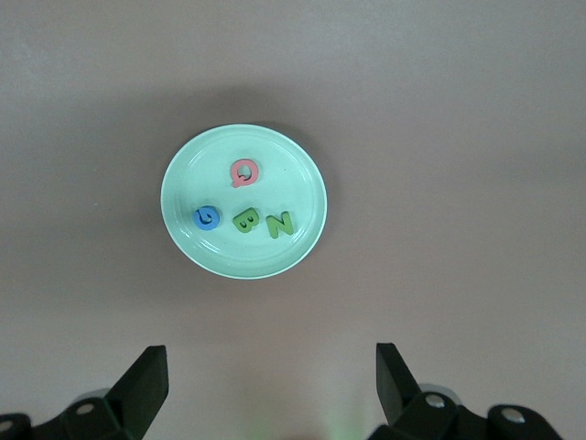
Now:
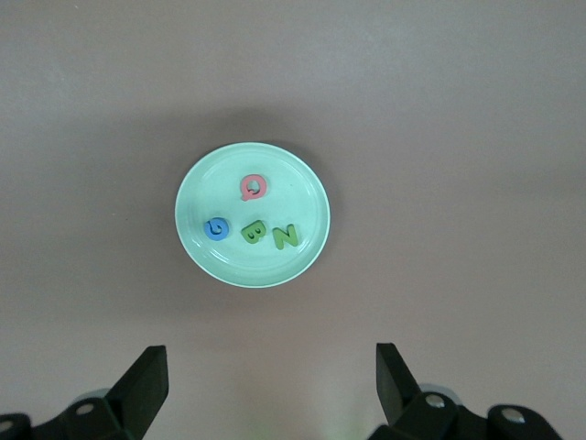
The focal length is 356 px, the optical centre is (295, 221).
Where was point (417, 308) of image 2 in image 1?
[419, 296]
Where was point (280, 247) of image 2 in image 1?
[274, 235]
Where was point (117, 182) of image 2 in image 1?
[98, 170]
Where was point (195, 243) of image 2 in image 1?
[184, 233]
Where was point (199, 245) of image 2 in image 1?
[188, 235]
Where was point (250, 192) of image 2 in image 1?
[241, 177]
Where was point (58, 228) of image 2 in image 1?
[37, 220]
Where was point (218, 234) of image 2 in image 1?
[208, 223]
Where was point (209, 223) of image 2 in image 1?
[198, 211]
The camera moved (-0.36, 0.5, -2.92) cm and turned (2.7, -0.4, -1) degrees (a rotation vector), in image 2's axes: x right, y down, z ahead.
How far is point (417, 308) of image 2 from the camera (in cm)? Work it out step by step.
Match in image 1: (419, 296)
Lens distortion: small
With the camera's turn undone = (419, 296) rotated by (-2.7, 0.4, 1) degrees = (422, 316)
Parallax in y = 316 - 308 = 8 px, too small to triangulate
Estimated depth: about 53.4 cm
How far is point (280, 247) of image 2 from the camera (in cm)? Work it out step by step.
Match in image 1: (274, 235)
Lens distortion: small
With the camera's turn undone = (274, 235) rotated by (-2.7, 0.4, 1) degrees = (276, 251)
Parallax in x = 276 - 280 = -4 px, too small to triangulate
Estimated depth: about 48.8 cm
